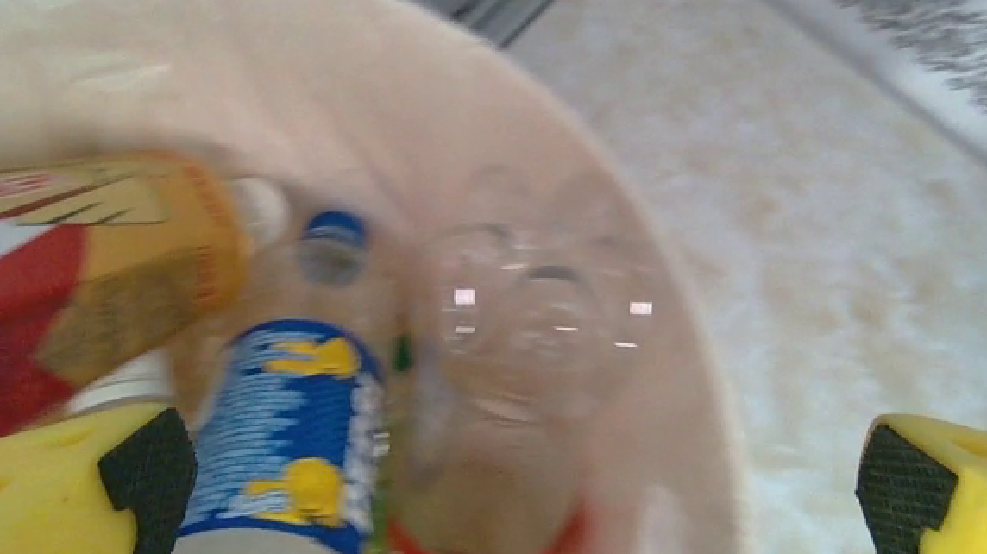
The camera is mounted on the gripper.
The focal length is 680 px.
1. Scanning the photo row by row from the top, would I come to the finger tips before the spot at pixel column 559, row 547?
yes
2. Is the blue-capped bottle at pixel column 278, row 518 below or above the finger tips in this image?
below
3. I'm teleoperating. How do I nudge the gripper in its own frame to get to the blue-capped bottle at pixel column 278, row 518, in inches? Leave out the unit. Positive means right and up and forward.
[-2.4, -2.9, 1.8]
